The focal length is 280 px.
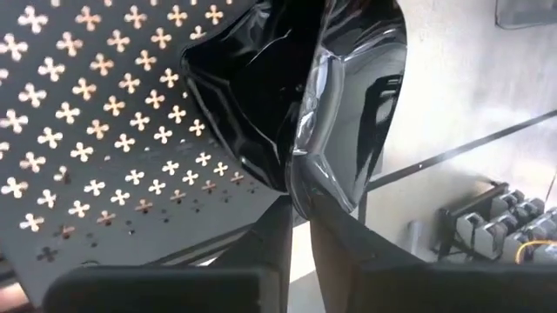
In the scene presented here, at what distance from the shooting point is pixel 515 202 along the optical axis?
2362 millimetres

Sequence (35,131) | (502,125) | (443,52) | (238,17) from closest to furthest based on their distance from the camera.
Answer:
(35,131) → (238,17) → (443,52) → (502,125)

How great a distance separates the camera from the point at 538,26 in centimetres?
219.2

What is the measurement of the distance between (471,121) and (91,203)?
8.303 ft

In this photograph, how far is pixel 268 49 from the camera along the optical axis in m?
0.128

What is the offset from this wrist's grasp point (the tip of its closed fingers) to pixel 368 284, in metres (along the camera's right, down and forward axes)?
(0.008, 0.007, -0.052)

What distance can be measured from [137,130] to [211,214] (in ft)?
0.191

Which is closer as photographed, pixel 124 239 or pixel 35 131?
pixel 35 131

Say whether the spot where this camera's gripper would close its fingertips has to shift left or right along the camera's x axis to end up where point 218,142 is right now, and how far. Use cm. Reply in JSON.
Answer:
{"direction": "left", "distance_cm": 4.0}

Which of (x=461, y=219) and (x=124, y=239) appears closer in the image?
(x=124, y=239)

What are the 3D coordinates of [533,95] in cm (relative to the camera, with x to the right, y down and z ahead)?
(231.9, -56.9, 252.5)

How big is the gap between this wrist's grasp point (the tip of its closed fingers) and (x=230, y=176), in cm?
5.6

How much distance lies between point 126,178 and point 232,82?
0.209 feet

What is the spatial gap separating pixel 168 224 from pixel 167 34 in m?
0.089

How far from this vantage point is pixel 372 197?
175.3 centimetres

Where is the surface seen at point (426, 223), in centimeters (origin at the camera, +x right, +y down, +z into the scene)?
(116.0, 50.2, 217.4)

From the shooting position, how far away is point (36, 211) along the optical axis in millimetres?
112

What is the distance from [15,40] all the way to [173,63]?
0.051 metres

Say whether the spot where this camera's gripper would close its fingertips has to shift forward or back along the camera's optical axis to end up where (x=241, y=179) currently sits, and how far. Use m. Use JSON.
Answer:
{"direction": "forward", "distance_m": 0.047}

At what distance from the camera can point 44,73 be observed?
0.100 metres

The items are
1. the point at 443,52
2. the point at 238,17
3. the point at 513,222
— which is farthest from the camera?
the point at 513,222

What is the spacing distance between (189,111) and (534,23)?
2.630 metres

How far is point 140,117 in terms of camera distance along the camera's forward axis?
0.121m

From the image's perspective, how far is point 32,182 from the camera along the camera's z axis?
0.356 feet

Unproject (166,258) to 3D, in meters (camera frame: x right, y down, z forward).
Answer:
(-0.058, 0.053, 0.149)

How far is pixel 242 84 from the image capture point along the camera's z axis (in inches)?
5.00

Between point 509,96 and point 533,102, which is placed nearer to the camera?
point 509,96
